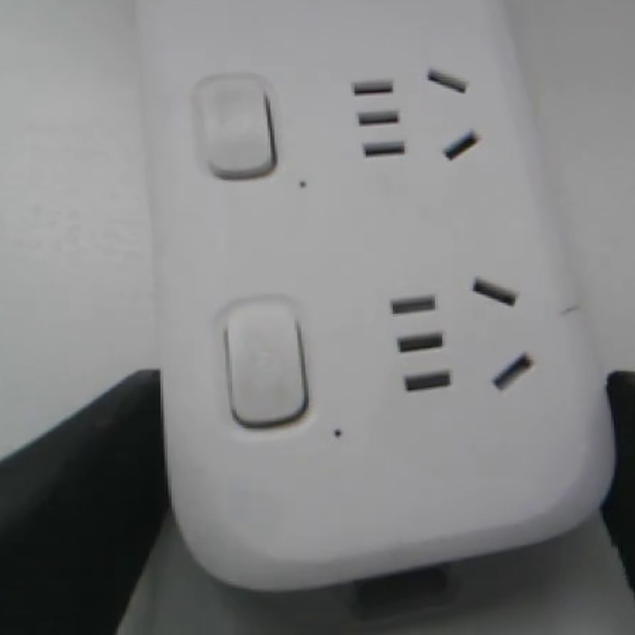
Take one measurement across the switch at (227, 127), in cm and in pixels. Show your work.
Real span ≈ 1.1 cm
Endpoints: (200, 130), (270, 123)
Span in the image = √((270 − 200)² + (130 − 123)²) = 70 px
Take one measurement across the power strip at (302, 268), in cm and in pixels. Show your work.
Real span ≈ 6.4 cm
Endpoints: (157, 278), (557, 251)
Span in the image = √((557 − 157)² + (278 − 251)²) = 401 px
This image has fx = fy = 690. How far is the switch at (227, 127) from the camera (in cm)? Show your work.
Distance from the camera = focal length × real span ÷ span in the image = 690 × 1.1 ÷ 70 = 10.8 cm
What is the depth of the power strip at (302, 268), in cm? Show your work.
Distance from the camera = focal length × real span ÷ span in the image = 690 × 6.4 ÷ 401 = 11.0 cm
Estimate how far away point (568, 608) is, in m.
0.13
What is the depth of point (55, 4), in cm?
15.6
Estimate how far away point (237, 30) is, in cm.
12.1
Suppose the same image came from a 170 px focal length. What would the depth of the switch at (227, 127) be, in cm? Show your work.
Distance from the camera = focal length × real span ÷ span in the image = 170 × 1.1 ÷ 70 = 2.7 cm
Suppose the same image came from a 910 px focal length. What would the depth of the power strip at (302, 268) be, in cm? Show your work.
Distance from the camera = focal length × real span ÷ span in the image = 910 × 6.4 ÷ 401 = 14.5 cm
